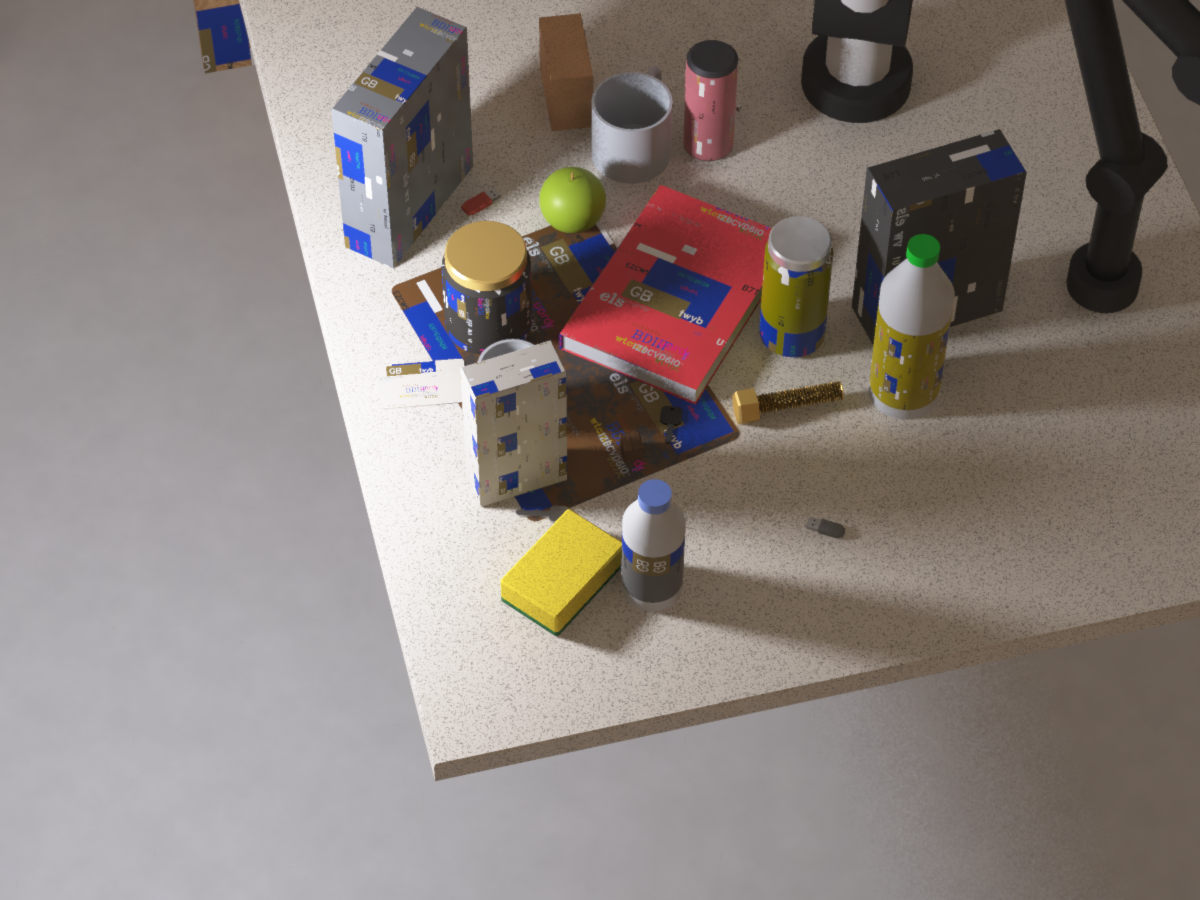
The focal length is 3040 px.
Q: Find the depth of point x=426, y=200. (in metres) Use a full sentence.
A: Measured from the camera, point x=426, y=200 is 3.10 m away.
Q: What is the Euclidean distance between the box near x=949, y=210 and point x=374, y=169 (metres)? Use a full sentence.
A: A string stretched from the box near x=949, y=210 to point x=374, y=169 would measure 0.56 m.
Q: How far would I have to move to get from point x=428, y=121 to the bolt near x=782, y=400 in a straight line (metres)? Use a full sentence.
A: distance from point x=428, y=121 to the bolt near x=782, y=400 is roughly 0.45 m
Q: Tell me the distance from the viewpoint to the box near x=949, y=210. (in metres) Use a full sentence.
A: Relative to the camera, the box near x=949, y=210 sits at a depth of 2.89 m.
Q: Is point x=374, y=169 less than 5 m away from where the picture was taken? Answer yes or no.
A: yes
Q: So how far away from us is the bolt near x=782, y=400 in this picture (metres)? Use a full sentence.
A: The image puts the bolt near x=782, y=400 at a depth of 2.97 m.
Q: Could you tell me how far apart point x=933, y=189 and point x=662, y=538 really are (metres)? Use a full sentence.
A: Point x=933, y=189 and point x=662, y=538 sit about 0.43 m from each other.
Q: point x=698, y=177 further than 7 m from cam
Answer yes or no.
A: no
